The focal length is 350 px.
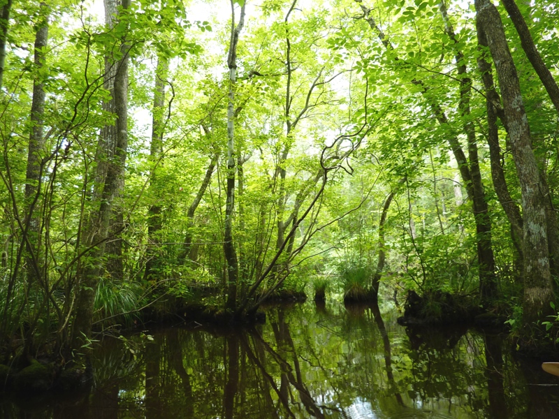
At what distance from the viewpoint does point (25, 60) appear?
334 centimetres

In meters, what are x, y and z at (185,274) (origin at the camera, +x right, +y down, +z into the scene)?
(-1.92, 1.33, 7.04)

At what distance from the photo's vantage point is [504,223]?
5.88m

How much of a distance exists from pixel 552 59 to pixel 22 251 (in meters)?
6.78

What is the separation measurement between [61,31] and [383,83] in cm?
629

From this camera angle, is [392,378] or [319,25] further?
[319,25]

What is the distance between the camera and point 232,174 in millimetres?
6730

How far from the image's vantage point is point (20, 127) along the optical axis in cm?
371

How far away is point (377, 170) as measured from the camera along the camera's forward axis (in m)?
6.48

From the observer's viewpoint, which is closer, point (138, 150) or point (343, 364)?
point (343, 364)

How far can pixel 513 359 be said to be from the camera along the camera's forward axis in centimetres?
398

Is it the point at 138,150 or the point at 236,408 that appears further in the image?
the point at 138,150

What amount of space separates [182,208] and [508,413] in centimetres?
714

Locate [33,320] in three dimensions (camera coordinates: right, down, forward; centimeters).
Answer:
(-246, 112, 346)

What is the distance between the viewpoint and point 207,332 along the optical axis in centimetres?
651

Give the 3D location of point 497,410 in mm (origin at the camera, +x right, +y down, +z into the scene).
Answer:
(1741, 1607, 2760)

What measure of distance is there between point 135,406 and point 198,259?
5392mm

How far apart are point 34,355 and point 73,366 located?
16.7 inches

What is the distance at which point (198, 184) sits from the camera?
27.7 feet

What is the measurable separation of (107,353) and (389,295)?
9264 mm

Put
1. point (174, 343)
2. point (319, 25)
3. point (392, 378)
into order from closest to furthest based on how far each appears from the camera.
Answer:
1. point (392, 378)
2. point (174, 343)
3. point (319, 25)

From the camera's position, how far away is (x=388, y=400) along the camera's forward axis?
3070 mm

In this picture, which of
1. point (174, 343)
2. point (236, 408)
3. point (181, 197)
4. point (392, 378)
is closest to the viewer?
point (236, 408)
